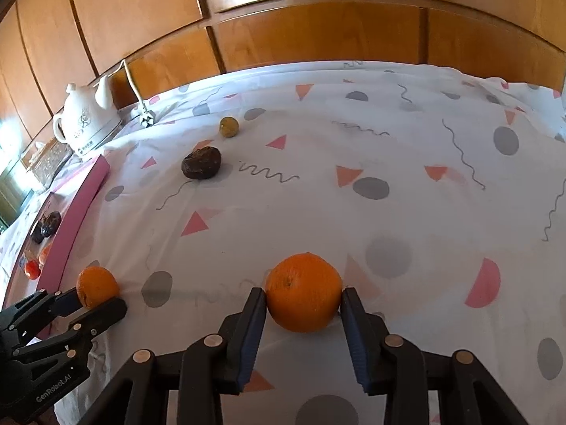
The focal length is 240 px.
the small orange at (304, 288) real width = 0.038m
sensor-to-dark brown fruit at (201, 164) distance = 0.221m
